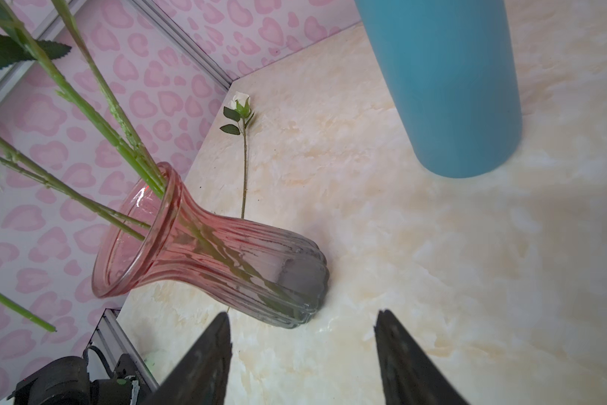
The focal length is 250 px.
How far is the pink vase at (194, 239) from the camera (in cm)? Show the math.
Physical size ≈ 22.0 cm
Edge pixels: (110, 226), (325, 261)
Size in the image = √((325 - 110)² + (261 - 226)²) = 218 px
Distance from the camera = focal length × physical size / size in the image = 250 × 22.0 / 218 = 25.2 cm
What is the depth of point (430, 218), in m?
0.27
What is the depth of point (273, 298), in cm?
25.5
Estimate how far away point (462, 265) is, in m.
0.23
